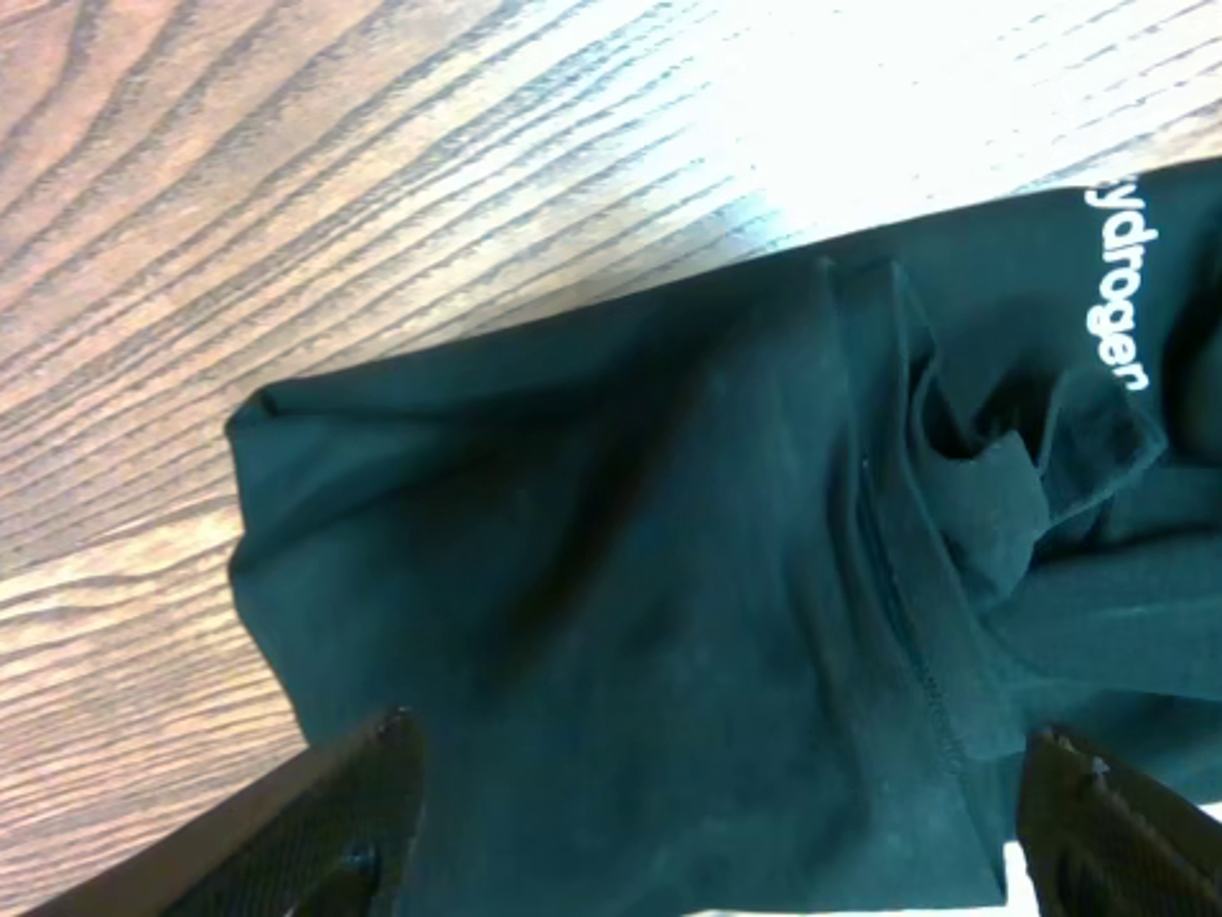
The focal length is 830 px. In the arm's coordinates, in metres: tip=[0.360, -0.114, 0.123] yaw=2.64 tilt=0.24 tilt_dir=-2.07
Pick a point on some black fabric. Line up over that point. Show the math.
Black fabric: at (841, 510)
Spot straight below the gripper: (724, 509)
Offset right in the image ~ 0.029 m
Offset up in the image ~ 0.000 m
Image right, in the arm's axes = (cos(yaw), sin(yaw)) = (cos(2.64), sin(2.64)) = (-0.877, 0.481)
Image up, in the arm's axes = (-sin(yaw), cos(yaw)) = (-0.481, -0.877)
Move = offset right * image right + offset up * image up = 0.029 * (-0.877, 0.481) + 0.000 * (-0.481, -0.877) = (-0.025, 0.014) m
New position = tip + move = (0.360, -0.114) + (-0.025, 0.014) = (0.335, -0.100) m
Distance to move = sqrt((-0.025)**2 + 0.014**2) = 0.029 m
Lined up to begin with (within 0.02 m)? 0.029 >= 0.02, so no
